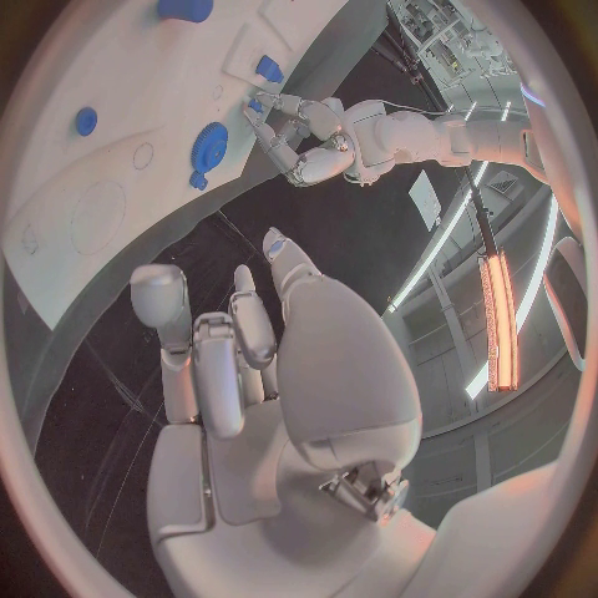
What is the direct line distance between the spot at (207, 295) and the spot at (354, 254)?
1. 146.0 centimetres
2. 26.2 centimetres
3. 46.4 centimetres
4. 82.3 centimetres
4
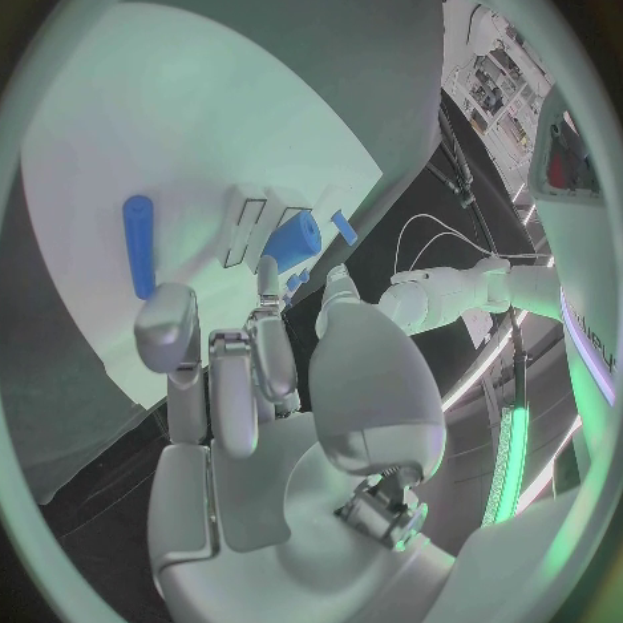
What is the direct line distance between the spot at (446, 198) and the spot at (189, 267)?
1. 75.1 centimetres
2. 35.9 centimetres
1
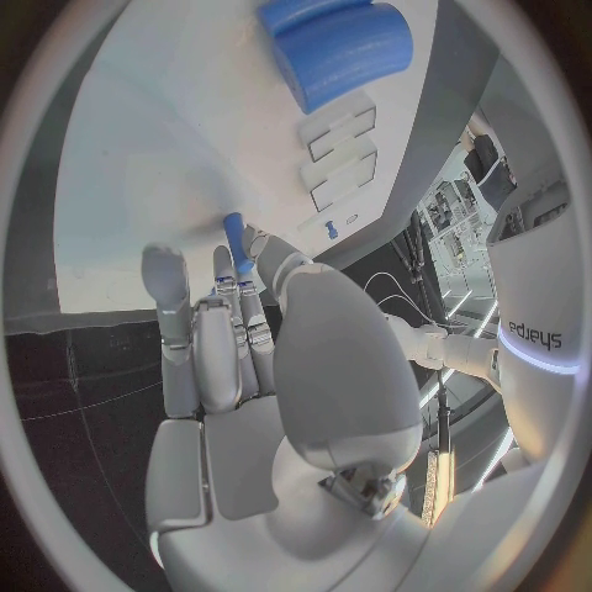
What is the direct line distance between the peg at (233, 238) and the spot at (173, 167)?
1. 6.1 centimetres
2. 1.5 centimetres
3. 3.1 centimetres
1
